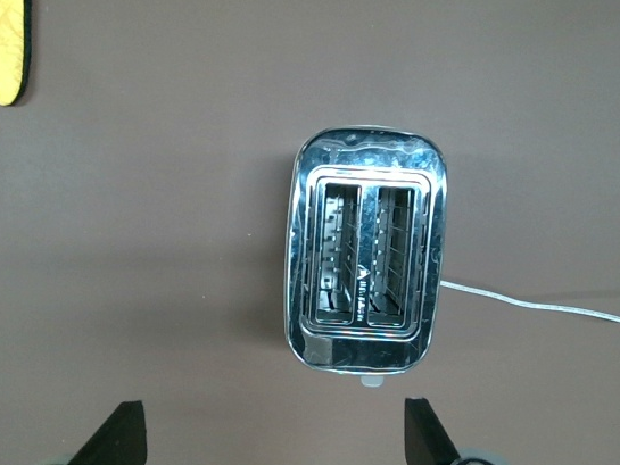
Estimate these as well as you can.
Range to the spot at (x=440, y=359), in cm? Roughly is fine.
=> ~62 centimeters.
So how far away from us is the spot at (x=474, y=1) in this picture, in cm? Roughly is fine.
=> ~59 centimeters.
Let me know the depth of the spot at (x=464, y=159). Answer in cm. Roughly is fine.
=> ~60 centimeters.
